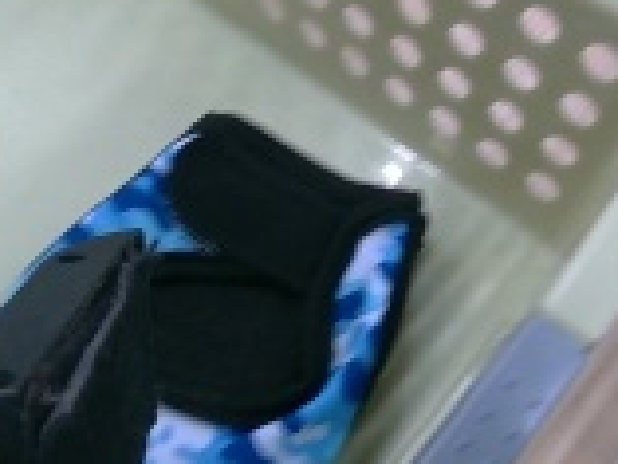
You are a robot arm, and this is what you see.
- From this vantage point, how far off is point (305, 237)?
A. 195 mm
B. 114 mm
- A
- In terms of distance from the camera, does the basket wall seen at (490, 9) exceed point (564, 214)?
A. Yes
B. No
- B
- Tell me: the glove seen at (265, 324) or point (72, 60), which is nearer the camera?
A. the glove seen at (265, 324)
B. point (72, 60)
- A
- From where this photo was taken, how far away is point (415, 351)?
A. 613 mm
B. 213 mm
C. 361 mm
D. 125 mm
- B
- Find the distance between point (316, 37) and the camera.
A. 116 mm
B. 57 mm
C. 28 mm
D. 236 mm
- D
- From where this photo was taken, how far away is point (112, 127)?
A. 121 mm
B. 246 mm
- B
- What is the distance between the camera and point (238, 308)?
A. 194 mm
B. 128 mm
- A
